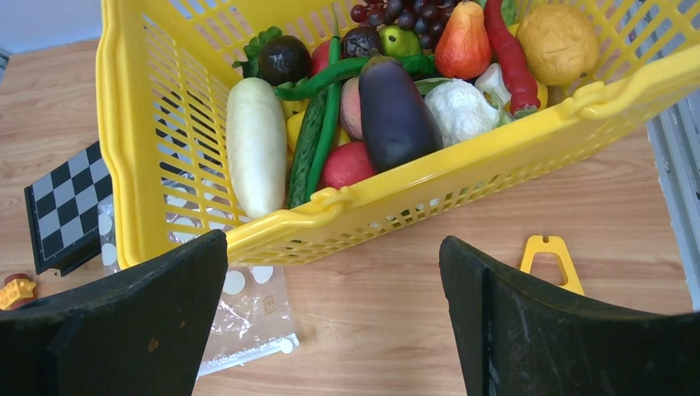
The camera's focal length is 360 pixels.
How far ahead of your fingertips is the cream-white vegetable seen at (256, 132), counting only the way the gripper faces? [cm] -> roughly 20.3cm
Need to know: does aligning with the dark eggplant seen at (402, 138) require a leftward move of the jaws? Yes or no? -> no
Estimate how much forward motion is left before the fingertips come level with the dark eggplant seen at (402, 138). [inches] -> roughly 6.2in
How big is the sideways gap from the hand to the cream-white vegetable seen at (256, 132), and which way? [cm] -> left by 8.8cm
